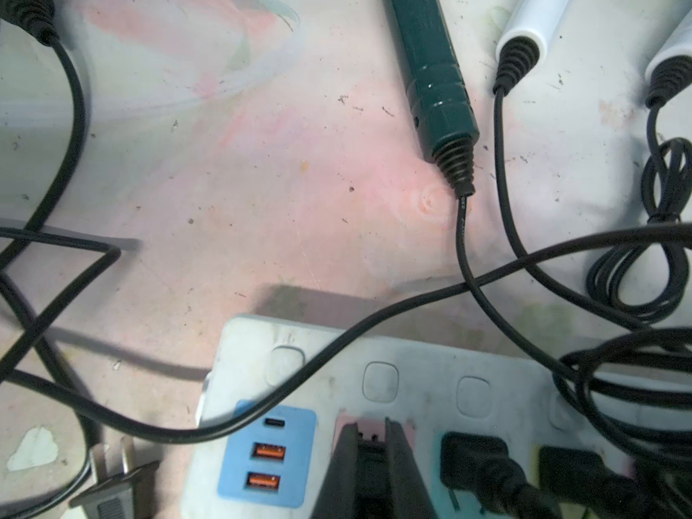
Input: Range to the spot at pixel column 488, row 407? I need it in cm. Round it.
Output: 12 centimetres.
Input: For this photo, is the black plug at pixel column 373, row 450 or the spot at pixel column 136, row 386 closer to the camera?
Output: The black plug at pixel column 373, row 450.
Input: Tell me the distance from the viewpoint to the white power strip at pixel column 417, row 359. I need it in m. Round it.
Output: 0.13 metres.
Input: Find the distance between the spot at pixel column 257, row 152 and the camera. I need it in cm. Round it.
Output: 19 centimetres.
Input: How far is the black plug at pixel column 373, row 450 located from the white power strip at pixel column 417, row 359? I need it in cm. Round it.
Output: 5 centimetres.
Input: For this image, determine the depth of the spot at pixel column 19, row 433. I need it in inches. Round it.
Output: 6 inches.
